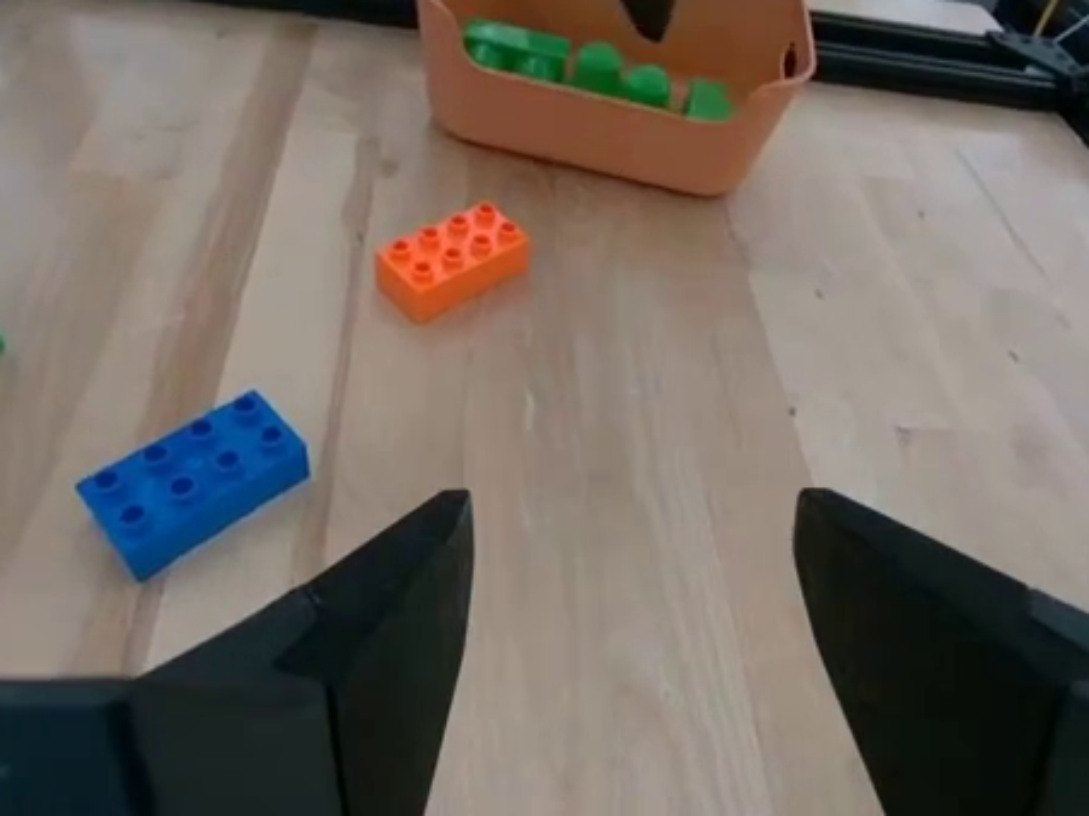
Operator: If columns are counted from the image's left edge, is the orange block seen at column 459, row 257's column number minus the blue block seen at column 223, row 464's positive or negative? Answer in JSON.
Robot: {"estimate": "positive"}
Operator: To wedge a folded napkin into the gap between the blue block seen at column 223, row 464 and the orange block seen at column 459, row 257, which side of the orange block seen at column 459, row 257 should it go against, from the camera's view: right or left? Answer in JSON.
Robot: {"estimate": "left"}
